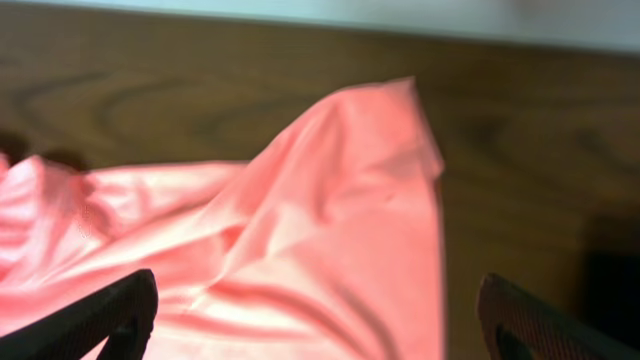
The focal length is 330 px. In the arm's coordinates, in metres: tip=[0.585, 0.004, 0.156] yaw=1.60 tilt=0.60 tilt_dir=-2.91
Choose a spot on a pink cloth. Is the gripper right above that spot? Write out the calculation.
Pink cloth: pixel (285, 241)
Spot straight below the gripper: (346, 256)
Gap right in the image ≈ -0.050 m
Gap up in the image ≈ 0.010 m
Image right, in the arm's axes = (cos(yaw), sin(yaw)) = (cos(1.60), sin(1.60)) = (-0.029, 1.000)
Image up, in the arm's axes = (-sin(yaw), cos(yaw)) = (-1.000, -0.029)
Move = gap right × image right + gap up × image up = -0.050 × (-0.029, 1.000) + 0.010 × (-1.000, -0.029) = (-0.009, -0.050) m
Goal = tip + move = (0.585, 0.004) + (-0.009, -0.050) = (0.576, -0.046) m
Distance to move = √((-0.009)² + (-0.050)²) = 0.051 m
Lined up (within 0.02 m)? 0.051 ≥ 0.02, so no
